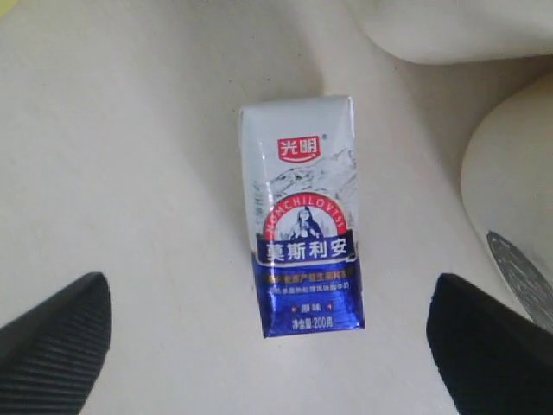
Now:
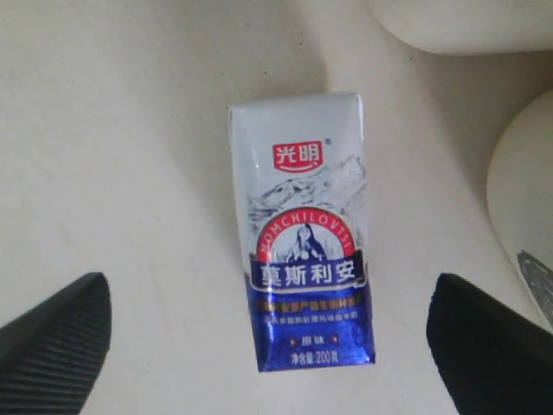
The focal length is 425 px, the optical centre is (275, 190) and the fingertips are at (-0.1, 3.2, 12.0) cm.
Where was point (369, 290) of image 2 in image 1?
[359, 265]
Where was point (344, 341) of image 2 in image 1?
[337, 309]
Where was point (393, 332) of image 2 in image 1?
[380, 309]
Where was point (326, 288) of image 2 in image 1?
[322, 262]
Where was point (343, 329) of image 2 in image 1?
[337, 298]
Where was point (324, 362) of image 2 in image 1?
[320, 327]
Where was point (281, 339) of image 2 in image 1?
[283, 307]
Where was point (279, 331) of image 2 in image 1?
[282, 300]
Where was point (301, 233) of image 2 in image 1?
[302, 215]
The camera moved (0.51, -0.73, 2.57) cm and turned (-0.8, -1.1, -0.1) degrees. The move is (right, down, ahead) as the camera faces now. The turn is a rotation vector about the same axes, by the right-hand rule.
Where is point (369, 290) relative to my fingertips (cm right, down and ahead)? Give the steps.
Same point in image 1: (359, 265)
Lens distortion: small
Without the rotation = (359, 265) rotated by (0.8, 1.1, 0.1) degrees = (367, 259)
Disparity in y = 259 - 290 = -31 px
Pixels from centre = 259 - 190 = 69 px
Depth = (focal length * move down - pixels from centre * move ahead) / disparity = (425 * (-0.73) - 69 * 2.57) / (-31) = (-310.25 - 177.33) / (-31) = -487.58 / (-31) = 15.7 cm
Right of the camera = (x - centre x) * depth / focal length = (369 - 275) * 15.7 / 425 = 3.5 cm
Down from the camera = (y - centre y) * depth / focal length = (290 - 190) * 15.7 / 425 = 3.7 cm
Offset = (right, down, depth) - fingertips = (3.5, 3.7, 15.7) - (-0.1, 3.2, 12.0) = (3.6, 0.5, 3.7) cm
Between the fingers? no
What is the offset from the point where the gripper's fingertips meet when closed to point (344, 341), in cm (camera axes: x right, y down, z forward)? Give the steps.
Same point in image 1: (337, 309)
Lens distortion: small
Without the rotation = (337, 309) rotated by (0.8, 1.1, 0.1) degrees = (345, 303)
Disparity in y = 303 - 341 = -38 px
Pixels from centre = 303 - 190 = 113 px
Depth = (focal length * move down - pixels from centre * move ahead) / disparity = (425 * (-0.73) - 113 * 2.57) / (-38) = (-310.25 - 290.41) / (-38) = -600.66 / (-38) = 15.8 cm
Right of the camera = (x - centre x) * depth / focal length = (344 - 275) * 15.8 / 425 = 2.6 cm
Down from the camera = (y - centre y) * depth / focal length = (341 - 190) * 15.8 / 425 = 5.6 cm
Offset = (right, down, depth) - fingertips = (2.6, 5.6, 15.8) - (-0.1, 3.2, 12.0) = (2.7, 2.4, 3.8) cm
Between the fingers? no
